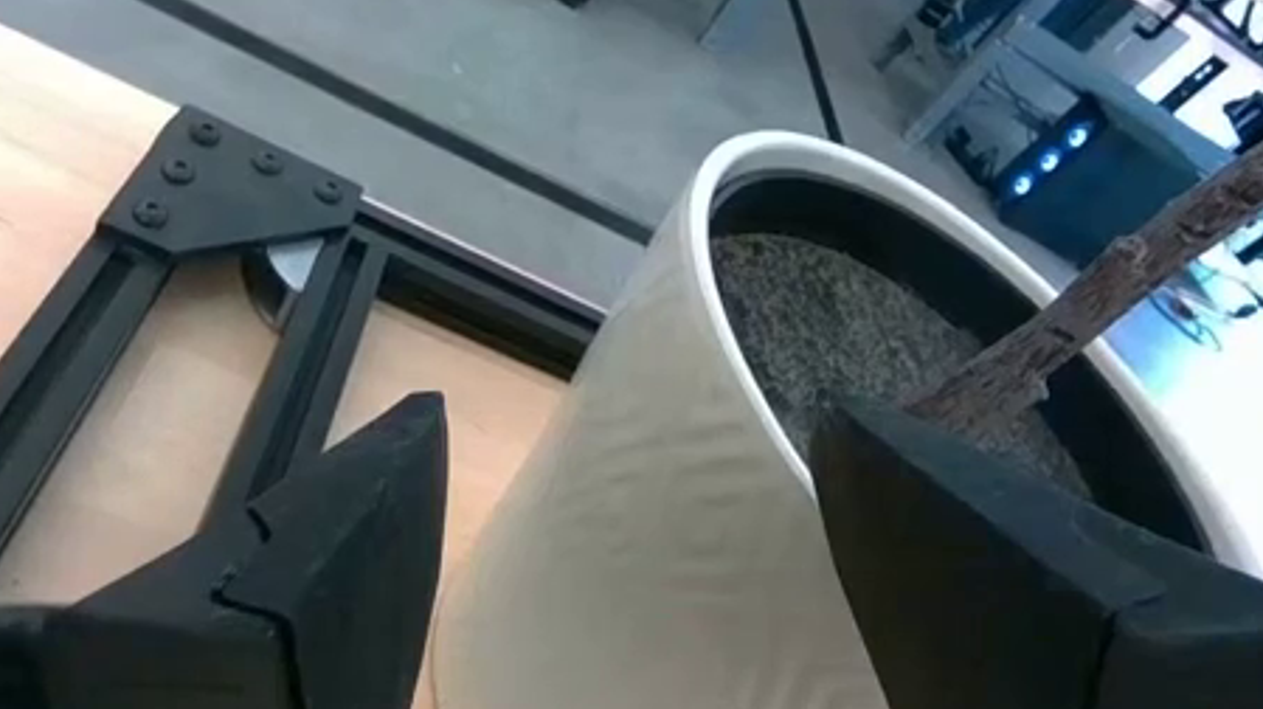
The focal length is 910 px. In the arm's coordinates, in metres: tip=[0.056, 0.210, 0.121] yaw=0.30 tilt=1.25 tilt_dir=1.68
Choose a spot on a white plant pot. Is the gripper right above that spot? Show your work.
White plant pot: pixel (665, 505)
Where the gripper would land: below the image
Gap right in the image ≈ 0.022 m
Gap up in the image ≈ 0.011 m
Image right, in the arm's axes = (cos(yaw), sin(yaw)) = (cos(0.30), sin(0.30)) = (0.955, 0.296)
Image up, in the arm's axes = (-sin(yaw), cos(yaw)) = (-0.296, 0.955)
Move = gap right * image right + gap up * image up = 0.022 * (0.955, 0.296) + 0.011 * (-0.296, 0.955) = (0.018, 0.017) m
Goal = tip + move = (0.056, 0.210) + (0.018, 0.017) = (0.074, 0.227) m
Length of the move = sqrt(0.018^2 + 0.017^2) = 0.025 m
Lined up (within 0.02 m)? 0.025 >= 0.02, so no
